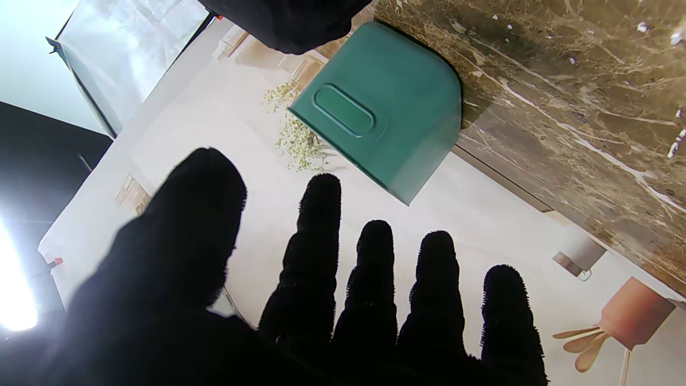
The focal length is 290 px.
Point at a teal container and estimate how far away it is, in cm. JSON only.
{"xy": [379, 102], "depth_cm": 30.7}
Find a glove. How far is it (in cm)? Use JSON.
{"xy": [293, 24], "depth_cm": 16.3}
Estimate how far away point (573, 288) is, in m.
0.510
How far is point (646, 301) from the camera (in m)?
0.467
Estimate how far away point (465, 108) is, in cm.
37.5
